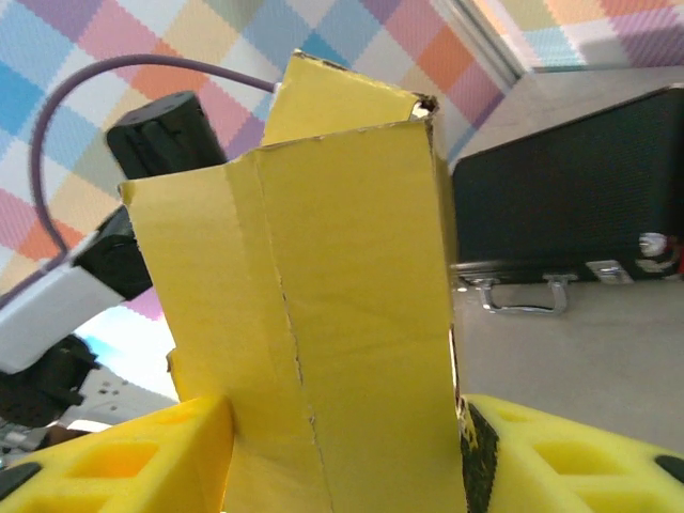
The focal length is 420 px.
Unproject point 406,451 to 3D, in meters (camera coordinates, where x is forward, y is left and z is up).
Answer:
(0.085, -0.014, -0.039)

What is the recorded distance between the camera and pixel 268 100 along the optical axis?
2.378ft

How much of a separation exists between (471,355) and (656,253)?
228mm

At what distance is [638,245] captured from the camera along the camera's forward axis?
0.36m

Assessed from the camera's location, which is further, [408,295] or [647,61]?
[647,61]

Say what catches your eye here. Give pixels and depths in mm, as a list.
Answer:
- black case (566,204): 444 mm
- metal handle (524,296): 502 mm

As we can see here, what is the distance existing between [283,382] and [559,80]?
2.545ft

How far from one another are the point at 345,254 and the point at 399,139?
22 mm

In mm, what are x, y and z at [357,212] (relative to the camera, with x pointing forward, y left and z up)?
(74, -4, 8)

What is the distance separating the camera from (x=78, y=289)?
349 mm

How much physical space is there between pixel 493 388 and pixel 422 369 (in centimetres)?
43.7

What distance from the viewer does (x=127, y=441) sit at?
71 mm

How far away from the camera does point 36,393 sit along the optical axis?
17.01 inches

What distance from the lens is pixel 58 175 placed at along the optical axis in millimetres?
671

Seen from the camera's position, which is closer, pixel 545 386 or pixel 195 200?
pixel 195 200

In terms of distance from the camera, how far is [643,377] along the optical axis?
36.3 cm

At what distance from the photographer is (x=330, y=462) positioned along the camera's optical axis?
8.7 cm

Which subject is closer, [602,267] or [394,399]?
[394,399]
